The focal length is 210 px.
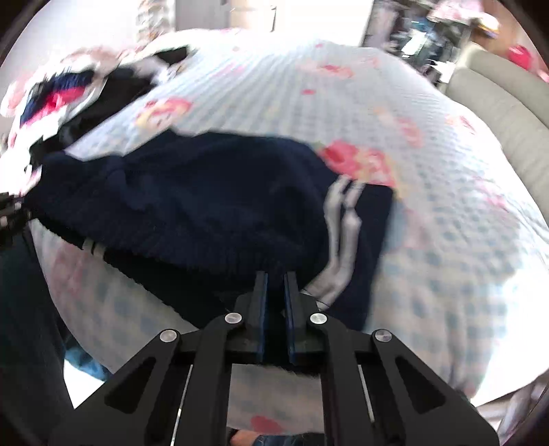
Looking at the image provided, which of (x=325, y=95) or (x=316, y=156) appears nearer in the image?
(x=316, y=156)

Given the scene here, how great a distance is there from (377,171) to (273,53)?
2.352 feet

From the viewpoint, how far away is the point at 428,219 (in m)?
0.23

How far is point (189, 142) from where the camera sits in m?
0.21

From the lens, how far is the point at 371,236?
18.1 cm

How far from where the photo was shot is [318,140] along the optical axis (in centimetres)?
30.6

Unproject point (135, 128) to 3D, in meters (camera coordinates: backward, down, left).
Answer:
(-0.301, -0.178, 0.257)

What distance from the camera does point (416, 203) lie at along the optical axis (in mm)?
241

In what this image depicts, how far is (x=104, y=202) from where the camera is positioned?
139 mm

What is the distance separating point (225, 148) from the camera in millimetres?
200

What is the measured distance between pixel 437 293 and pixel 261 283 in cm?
18.2

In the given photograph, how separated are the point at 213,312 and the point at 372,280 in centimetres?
12.5

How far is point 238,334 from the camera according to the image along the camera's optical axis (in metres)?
0.07

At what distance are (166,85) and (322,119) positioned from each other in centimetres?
43.2

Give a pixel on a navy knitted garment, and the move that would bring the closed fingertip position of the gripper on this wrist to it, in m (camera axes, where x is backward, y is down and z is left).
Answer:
[192,199], offset (-0.038, -0.057, 0.068)

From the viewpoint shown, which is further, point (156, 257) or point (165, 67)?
point (165, 67)

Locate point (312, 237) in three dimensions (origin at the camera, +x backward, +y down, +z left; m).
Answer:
(-0.153, 0.010, -0.029)

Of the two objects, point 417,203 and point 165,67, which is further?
point 165,67

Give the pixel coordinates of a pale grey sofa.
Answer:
(508, 103)
